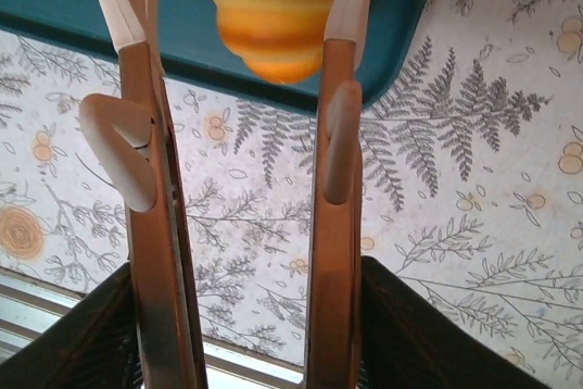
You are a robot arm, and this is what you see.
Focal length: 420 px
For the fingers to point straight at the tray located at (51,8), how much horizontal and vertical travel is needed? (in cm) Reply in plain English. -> 10.9 cm to the left and 3.0 cm up, roughly.
